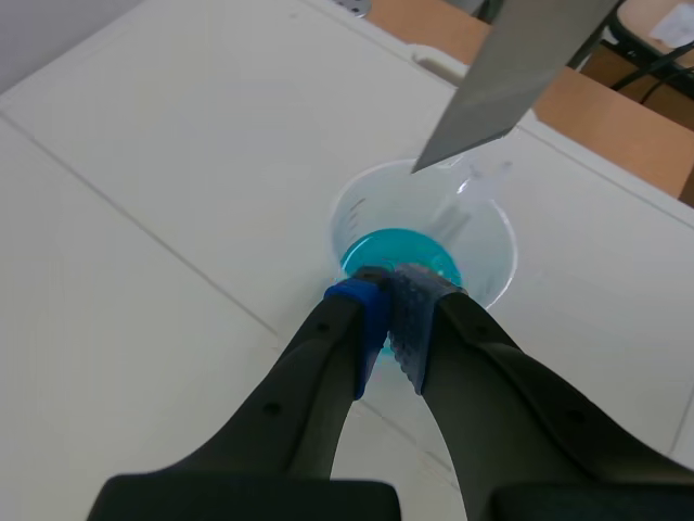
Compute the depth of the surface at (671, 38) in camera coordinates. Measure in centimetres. 75.6 centimetres
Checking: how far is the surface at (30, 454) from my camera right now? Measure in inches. 9.5 inches
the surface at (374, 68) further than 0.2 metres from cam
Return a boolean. true
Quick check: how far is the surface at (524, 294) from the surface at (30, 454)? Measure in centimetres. 32.4 centimetres
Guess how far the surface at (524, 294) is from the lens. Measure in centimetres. 30.1 centimetres
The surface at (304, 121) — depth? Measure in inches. 13.8 inches
